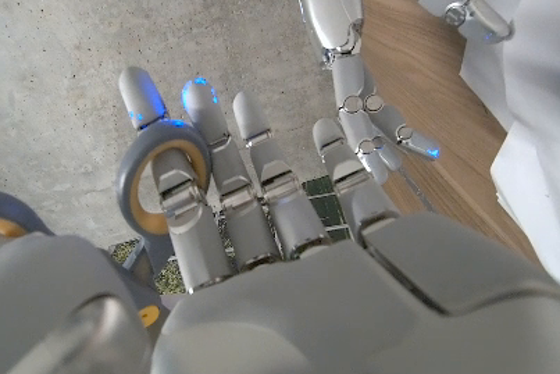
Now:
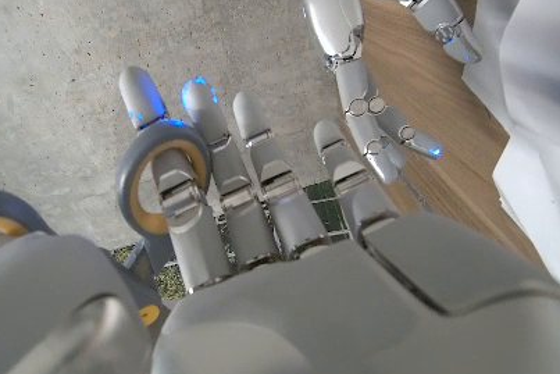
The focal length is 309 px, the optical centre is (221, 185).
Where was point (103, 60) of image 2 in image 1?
[104, 56]
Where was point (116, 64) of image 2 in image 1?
[116, 60]
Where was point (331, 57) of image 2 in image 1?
[328, 51]
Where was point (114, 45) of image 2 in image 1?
[115, 41]
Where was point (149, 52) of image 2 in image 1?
[149, 47]
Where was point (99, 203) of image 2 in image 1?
[100, 199]
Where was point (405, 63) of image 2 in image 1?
[404, 59]
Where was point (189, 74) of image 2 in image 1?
[190, 70]
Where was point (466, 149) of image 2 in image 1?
[464, 145]
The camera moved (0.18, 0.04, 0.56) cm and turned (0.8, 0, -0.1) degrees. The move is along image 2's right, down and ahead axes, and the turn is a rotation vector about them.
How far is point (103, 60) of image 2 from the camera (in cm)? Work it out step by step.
Match in image 1: (104, 56)
Lens distortion: small, but non-square pixels can throw off triangulation
Depth ≈ 87.3 cm
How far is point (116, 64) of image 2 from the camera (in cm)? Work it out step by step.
Match in image 1: (116, 60)
Lens distortion: small, but non-square pixels can throw off triangulation
Depth ≈ 87.6 cm
